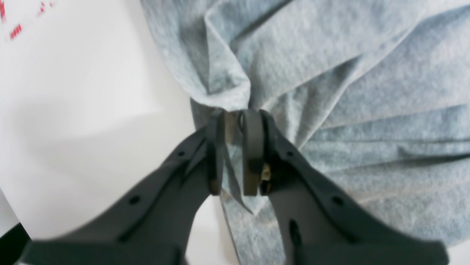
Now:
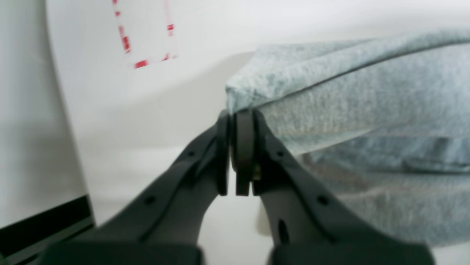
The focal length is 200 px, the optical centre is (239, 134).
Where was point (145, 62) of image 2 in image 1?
[18, 27]
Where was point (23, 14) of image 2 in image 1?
out of view
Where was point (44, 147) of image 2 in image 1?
out of view
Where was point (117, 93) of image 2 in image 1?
out of view
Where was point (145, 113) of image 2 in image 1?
[46, 109]
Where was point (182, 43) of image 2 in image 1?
out of view
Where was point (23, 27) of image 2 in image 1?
out of view
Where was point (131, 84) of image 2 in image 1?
[10, 67]
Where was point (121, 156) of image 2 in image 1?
[37, 172]
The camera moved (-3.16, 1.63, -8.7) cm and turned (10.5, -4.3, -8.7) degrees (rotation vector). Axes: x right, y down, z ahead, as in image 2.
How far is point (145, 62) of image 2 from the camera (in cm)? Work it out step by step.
Same point in image 1: (18, 27)
Lens distortion: too large to triangulate
Estimated depth ≈ 28.7 cm
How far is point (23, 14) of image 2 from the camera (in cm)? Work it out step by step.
Same point in image 1: out of view, so can't triangulate
Estimated depth ≈ 39.6 cm
